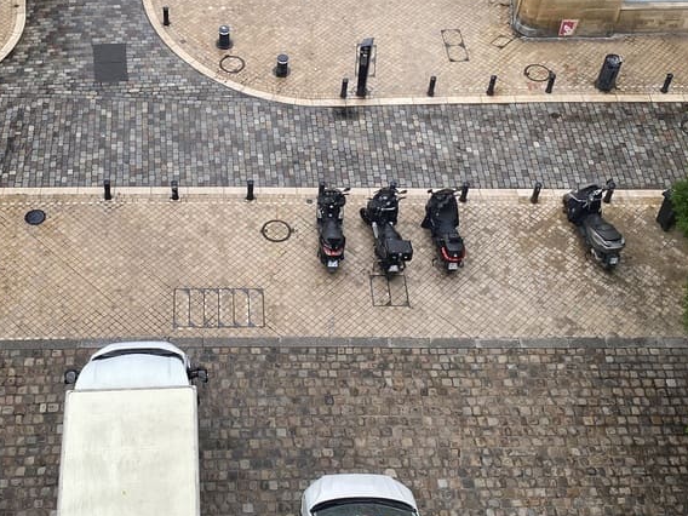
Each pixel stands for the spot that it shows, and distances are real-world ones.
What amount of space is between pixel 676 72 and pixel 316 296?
45.5 ft

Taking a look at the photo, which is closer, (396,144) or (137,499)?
(137,499)

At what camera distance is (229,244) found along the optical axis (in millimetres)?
24441

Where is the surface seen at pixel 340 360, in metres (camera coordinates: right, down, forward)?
(-0.11, 2.29, 22.64)

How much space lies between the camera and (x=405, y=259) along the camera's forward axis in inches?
935

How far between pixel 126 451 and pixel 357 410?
20.3 feet

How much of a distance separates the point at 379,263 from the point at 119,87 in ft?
30.6

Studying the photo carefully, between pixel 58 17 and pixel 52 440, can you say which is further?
pixel 58 17

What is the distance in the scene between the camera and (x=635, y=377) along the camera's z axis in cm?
2316

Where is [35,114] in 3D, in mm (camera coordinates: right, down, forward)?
(-8609, -3997, 26547)

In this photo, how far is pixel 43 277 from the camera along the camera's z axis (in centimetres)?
2315

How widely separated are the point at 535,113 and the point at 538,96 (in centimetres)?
75

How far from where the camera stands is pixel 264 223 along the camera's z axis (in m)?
25.0

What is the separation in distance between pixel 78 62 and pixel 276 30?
620 cm

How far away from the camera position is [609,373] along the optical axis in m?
23.2

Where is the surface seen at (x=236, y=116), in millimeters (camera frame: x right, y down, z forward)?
(-3016, -3964, 27282)

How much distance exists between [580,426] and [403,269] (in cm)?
538

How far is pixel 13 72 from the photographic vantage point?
90.4 feet

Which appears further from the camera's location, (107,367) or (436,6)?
(436,6)

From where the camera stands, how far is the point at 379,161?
2677 cm

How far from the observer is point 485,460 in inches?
842

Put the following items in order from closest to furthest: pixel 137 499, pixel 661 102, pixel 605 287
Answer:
1. pixel 137 499
2. pixel 605 287
3. pixel 661 102

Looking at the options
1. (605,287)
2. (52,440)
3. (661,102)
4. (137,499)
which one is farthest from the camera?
(661,102)
